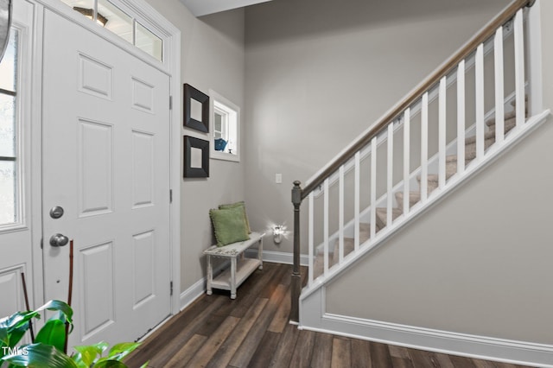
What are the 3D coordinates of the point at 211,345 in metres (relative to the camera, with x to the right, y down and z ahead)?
(-0.43, 1.06, 1.67)

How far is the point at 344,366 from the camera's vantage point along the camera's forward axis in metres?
1.50

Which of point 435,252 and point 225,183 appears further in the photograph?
point 225,183

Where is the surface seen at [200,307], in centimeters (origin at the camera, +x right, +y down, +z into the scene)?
(-65, 105, 215)

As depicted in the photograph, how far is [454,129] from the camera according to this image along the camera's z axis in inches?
106

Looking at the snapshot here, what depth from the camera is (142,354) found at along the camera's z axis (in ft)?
5.24

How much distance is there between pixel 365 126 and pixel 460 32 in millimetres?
1337

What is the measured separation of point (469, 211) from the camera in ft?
5.19

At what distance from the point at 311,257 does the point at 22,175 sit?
166 centimetres

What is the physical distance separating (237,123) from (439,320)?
268 cm

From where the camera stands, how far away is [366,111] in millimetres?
2914

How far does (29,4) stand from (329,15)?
9.28ft

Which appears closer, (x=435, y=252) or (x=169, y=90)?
(x=435, y=252)

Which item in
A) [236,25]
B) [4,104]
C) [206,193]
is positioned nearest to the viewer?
[4,104]

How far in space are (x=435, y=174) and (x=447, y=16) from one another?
1.70 meters

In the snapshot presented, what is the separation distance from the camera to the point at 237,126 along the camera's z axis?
10.3 ft

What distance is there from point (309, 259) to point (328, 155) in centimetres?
153

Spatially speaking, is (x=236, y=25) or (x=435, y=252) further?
(x=236, y=25)

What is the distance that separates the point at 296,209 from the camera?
1.91 metres

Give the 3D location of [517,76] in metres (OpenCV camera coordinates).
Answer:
(1.45, -0.65, 1.54)

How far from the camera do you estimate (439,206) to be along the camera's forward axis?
162 centimetres

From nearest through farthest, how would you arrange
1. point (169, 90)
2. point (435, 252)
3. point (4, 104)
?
point (4, 104), point (435, 252), point (169, 90)

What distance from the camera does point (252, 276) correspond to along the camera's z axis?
2.81 m
